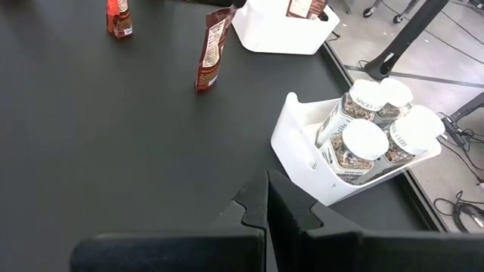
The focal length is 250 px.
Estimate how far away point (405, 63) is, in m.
2.465
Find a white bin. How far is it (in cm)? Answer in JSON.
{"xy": [311, 174], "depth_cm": 28.1}
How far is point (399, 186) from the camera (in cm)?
37.0
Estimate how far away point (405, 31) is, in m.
1.969
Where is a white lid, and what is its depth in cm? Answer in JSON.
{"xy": [365, 139], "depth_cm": 24.9}
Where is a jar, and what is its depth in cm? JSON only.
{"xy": [352, 149], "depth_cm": 24.7}
